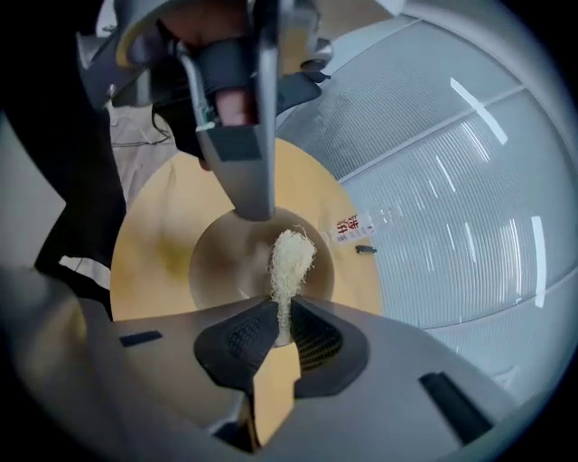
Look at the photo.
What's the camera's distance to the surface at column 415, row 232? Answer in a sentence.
The depth is 0.592 m.
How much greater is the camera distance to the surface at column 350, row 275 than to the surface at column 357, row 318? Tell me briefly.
Something like 0.390 m.
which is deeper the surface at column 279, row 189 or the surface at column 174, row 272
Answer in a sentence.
The surface at column 279, row 189 is the farther one.
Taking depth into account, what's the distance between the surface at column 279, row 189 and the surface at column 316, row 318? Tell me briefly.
~0.338 m
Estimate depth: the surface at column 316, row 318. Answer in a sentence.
It's roughly 0.072 m from the lens.
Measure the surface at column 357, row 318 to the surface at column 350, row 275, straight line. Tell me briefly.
0.450 m or so.
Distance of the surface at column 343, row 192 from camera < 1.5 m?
yes
